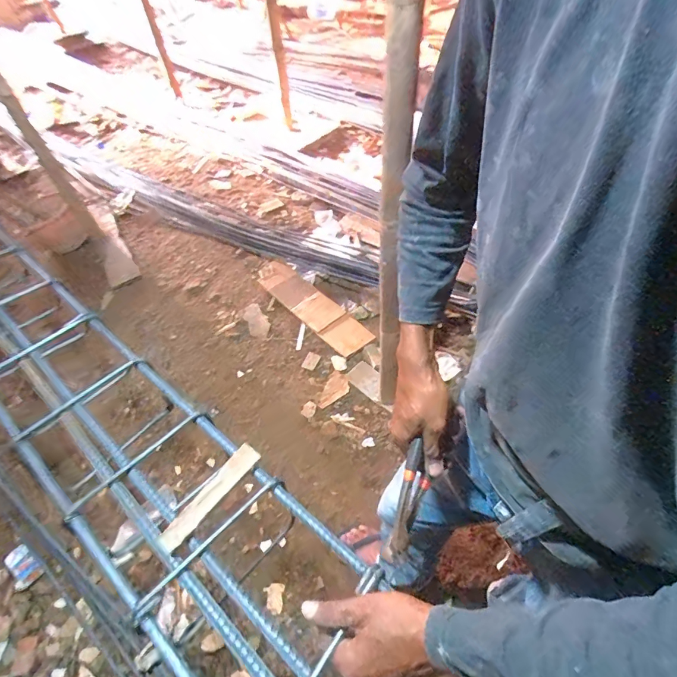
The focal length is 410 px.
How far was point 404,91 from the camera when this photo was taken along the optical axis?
0.72 m

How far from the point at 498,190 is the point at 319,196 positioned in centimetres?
179.1

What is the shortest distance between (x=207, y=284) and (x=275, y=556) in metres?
1.09

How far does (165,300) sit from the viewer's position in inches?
66.81

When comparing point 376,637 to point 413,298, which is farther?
point 413,298

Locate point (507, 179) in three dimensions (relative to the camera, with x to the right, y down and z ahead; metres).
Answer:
(0.119, -0.112, 0.289)

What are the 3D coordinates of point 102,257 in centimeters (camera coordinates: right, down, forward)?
(-104.8, -36.0, 182.0)

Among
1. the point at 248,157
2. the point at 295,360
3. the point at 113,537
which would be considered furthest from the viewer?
the point at 248,157

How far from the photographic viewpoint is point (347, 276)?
68.19 inches

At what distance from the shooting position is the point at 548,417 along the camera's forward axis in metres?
0.30

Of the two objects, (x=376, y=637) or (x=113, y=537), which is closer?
(x=376, y=637)

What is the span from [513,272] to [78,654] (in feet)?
4.48

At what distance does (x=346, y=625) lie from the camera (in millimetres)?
400

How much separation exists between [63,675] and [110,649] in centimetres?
13.8

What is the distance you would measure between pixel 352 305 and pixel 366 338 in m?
0.17

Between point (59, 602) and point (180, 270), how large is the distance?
47.66 inches

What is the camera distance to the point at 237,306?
5.400 ft

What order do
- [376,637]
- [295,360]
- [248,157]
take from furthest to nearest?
1. [248,157]
2. [295,360]
3. [376,637]

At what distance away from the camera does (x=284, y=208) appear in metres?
2.05

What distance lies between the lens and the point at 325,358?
147.9cm

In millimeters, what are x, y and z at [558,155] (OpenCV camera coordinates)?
(128, -106, 239)

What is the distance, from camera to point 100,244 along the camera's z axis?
1.78 m
